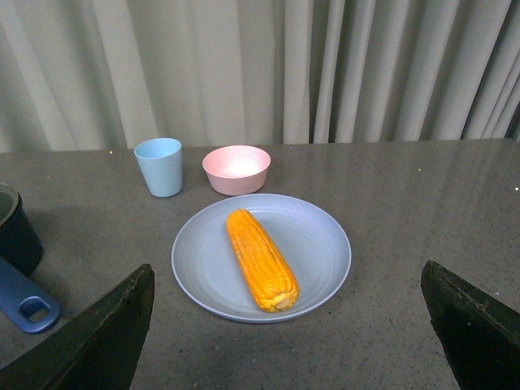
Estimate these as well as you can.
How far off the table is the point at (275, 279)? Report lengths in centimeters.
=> 4.3 cm
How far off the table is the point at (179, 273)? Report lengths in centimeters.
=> 2.3 cm
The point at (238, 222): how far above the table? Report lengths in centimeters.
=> 4.4 cm
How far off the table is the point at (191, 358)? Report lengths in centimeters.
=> 0.0 cm
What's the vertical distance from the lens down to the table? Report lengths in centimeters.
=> 30.4 cm
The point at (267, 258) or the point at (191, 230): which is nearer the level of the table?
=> the point at (191, 230)
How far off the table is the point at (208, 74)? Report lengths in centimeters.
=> 16.1 cm
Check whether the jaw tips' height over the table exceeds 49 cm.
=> nope
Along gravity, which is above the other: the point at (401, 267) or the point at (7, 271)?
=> the point at (7, 271)
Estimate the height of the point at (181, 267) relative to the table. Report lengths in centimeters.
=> 2.0 cm
